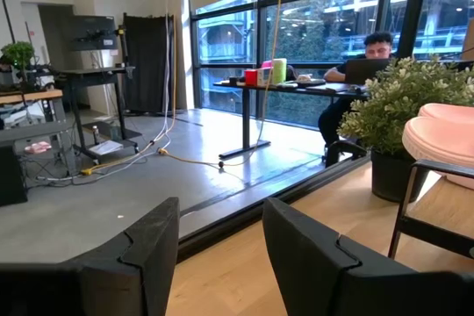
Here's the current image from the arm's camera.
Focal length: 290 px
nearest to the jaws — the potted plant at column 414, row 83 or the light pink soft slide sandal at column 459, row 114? the light pink soft slide sandal
